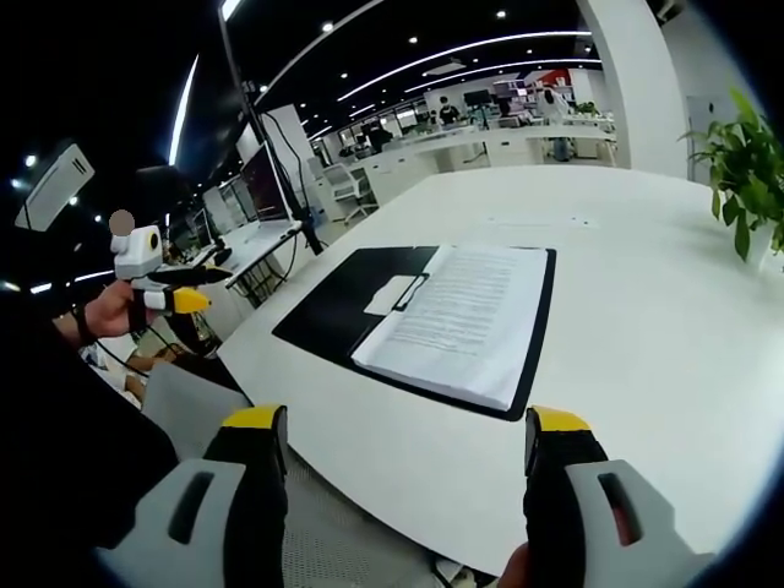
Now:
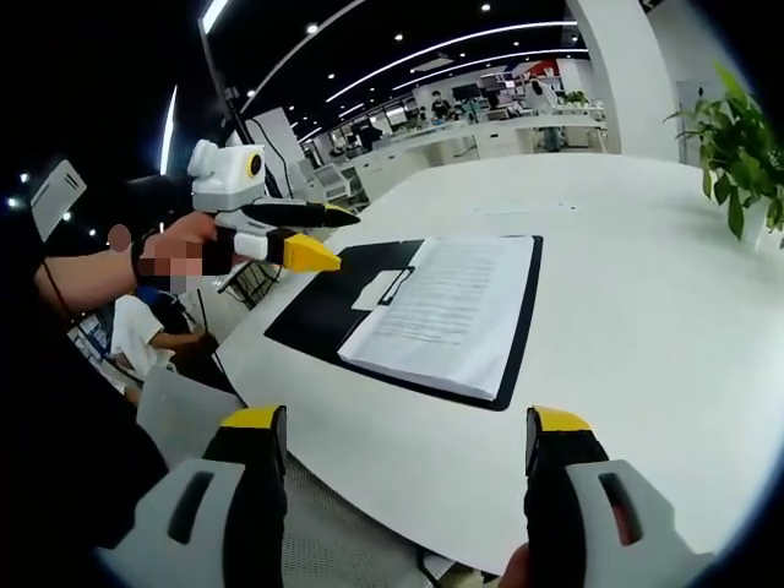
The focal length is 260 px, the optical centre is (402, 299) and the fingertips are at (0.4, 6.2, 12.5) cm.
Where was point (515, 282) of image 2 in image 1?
[529, 294]
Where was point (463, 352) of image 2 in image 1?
[479, 362]
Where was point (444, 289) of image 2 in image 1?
[459, 298]
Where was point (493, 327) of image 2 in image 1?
[508, 339]
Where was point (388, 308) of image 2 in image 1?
[403, 314]
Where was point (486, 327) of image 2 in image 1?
[501, 338]
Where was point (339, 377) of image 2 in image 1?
[351, 381]
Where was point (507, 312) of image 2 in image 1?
[522, 324]
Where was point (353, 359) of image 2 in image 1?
[367, 364]
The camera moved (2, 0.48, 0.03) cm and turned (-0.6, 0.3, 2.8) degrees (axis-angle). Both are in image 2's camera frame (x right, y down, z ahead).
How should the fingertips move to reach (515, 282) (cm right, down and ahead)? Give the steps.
Same point in image 1: (529, 294)
Lens distortion: too large to triangulate
Estimated depth ≈ 33.2 cm
Right of the camera ≈ 15.5 cm
Down from the camera ≈ -2.4 cm
From the fingertips = (right, down, depth) - fingertips = (15.5, -2.4, 33.2) - (0.4, 6.2, 12.5) = (15.1, -8.6, 20.7) cm
Between the fingers? no
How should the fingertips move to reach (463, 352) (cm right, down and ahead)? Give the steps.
Same point in image 1: (479, 362)
Lens distortion: too large to triangulate
Estimated depth ≈ 26.8 cm
Right of the camera ≈ 6.6 cm
Down from the camera ≈ 5.6 cm
From the fingertips = (right, down, depth) - fingertips = (6.6, 5.6, 26.8) - (0.4, 6.2, 12.5) = (6.2, -0.6, 14.3) cm
Between the fingers? no
